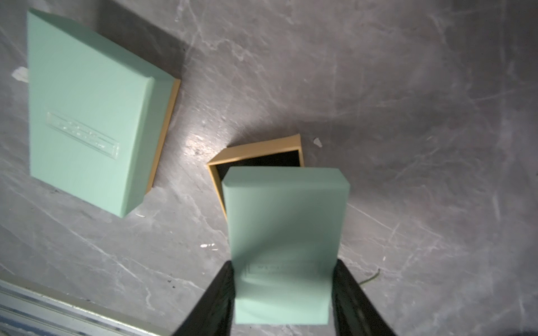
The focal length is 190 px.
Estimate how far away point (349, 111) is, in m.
0.107
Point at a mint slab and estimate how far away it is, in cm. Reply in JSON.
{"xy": [292, 237], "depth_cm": 8.1}
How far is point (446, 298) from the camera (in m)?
0.153
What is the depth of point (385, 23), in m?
0.091
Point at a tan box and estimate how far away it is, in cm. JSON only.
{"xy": [253, 155], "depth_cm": 9.5}
